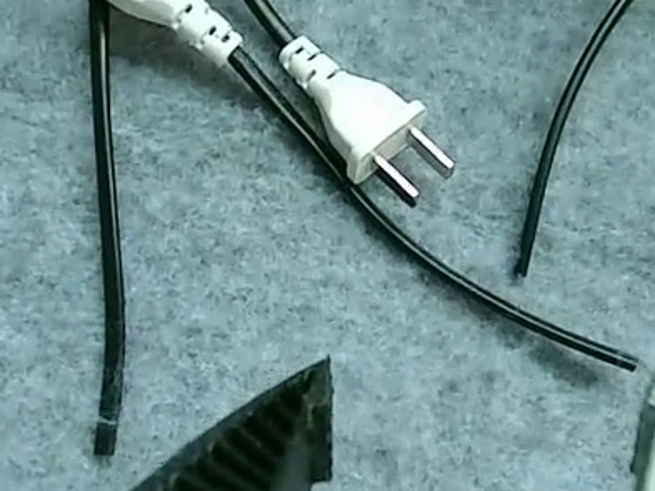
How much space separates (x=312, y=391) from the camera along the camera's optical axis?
121 mm

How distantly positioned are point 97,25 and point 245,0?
0.037m

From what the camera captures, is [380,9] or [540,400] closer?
[540,400]

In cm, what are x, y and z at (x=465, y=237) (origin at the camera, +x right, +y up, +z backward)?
(3.6, 0.2, -19.2)

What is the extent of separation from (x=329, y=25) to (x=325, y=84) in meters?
0.023

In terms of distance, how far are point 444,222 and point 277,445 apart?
0.323ft

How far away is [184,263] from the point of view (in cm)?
19.0

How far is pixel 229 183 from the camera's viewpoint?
195mm

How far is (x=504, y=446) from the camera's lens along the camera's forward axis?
0.180 m

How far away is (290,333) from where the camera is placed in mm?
186

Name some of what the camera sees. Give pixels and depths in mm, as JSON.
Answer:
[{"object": "white two-prong plug", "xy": [359, 120], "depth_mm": 186}]

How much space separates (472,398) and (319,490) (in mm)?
43

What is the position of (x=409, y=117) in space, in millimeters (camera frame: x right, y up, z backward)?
(20, 32, -186)

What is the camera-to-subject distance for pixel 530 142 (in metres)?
0.198

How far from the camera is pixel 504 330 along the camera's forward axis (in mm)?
187

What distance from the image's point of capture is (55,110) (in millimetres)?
199
